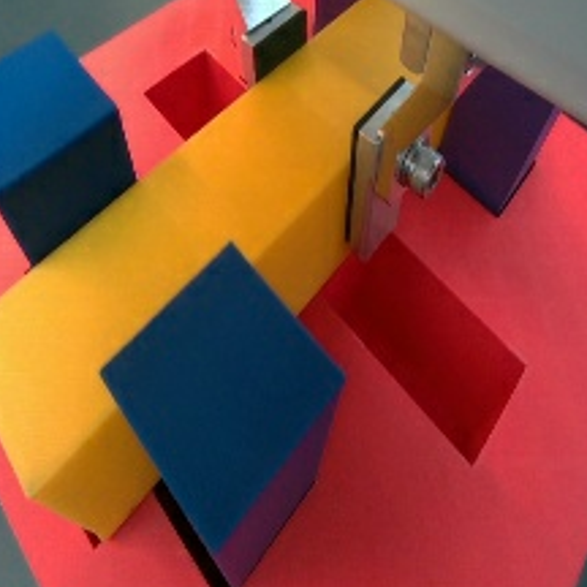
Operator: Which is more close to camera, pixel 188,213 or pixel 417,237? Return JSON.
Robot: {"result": "pixel 188,213"}
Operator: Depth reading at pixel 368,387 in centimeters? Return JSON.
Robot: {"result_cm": 13.1}
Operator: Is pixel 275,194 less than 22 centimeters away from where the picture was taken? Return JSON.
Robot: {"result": true}
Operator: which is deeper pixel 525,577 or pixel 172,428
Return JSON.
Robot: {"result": "pixel 525,577"}
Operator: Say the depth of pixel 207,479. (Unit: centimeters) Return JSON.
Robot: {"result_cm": 6.6}
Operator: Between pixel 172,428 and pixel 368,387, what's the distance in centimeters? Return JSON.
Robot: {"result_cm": 7.5}
